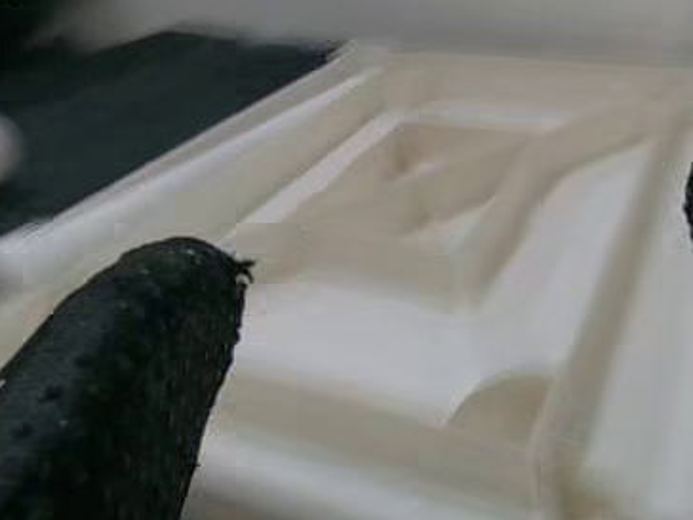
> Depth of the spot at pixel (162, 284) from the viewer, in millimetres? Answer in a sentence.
I'd say 84 millimetres.
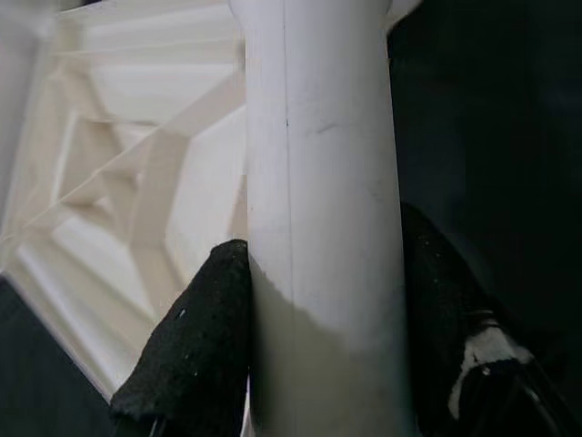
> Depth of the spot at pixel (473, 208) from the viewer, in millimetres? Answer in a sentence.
I'd say 192 millimetres.
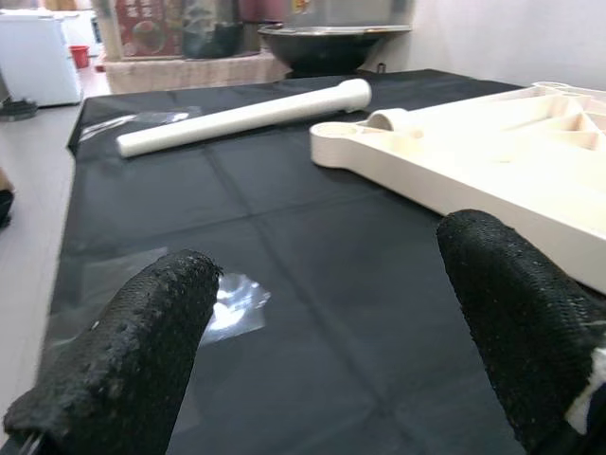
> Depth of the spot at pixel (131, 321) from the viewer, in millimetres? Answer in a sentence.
I'd say 66 millimetres.
